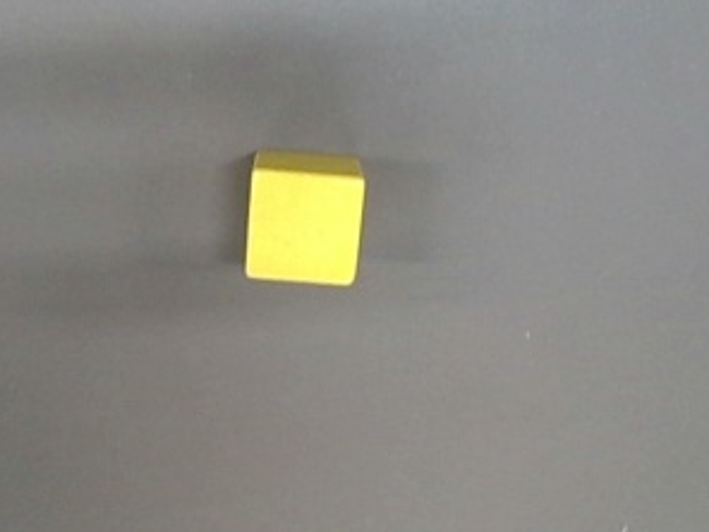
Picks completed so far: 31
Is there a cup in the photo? No, there isn't
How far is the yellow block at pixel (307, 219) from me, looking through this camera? ~41.3cm.
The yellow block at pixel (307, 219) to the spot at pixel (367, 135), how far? ~6.1cm.
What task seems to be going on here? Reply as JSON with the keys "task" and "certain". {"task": "possibly getting ready to pick up the yellow block", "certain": false}
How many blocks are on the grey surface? Just one
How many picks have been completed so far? So far, 31 picks have been completed.
